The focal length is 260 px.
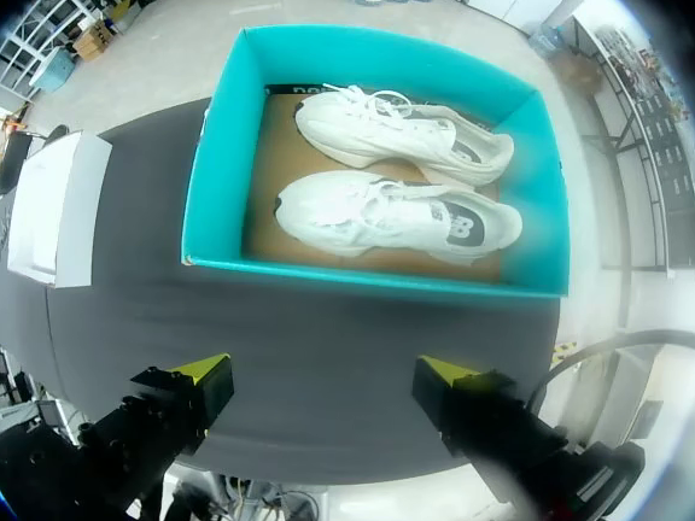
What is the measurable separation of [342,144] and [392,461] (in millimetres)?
519

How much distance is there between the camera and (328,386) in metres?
0.343

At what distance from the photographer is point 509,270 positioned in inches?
13.03

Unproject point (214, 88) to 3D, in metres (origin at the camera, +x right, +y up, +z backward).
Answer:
(-0.222, 0.301, -0.321)

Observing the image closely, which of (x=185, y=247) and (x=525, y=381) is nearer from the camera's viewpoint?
(x=185, y=247)

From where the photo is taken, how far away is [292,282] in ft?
1.118

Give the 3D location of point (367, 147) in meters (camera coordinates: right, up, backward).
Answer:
(0.026, 0.139, -0.293)

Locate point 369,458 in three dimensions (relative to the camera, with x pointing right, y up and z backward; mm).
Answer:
(47, -346, -347)

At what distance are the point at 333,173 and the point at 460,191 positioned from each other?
0.150 metres

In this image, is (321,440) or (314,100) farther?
(321,440)

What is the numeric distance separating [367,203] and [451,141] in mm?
132

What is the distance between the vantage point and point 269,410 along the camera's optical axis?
0.334 m

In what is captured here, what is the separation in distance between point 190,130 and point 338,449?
0.595 metres

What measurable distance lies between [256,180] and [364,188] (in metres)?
0.164

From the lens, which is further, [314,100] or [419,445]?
[419,445]

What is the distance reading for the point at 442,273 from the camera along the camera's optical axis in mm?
350

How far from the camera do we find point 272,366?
33.6 cm

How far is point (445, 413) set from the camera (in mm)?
77

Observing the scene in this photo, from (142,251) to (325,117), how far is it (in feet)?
1.149

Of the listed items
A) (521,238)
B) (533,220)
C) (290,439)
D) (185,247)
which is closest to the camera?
(185,247)

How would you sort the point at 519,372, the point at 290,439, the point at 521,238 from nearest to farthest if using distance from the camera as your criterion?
the point at 521,238 → the point at 290,439 → the point at 519,372

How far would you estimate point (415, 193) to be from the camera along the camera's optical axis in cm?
26.2

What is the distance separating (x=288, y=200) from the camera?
0.920 feet
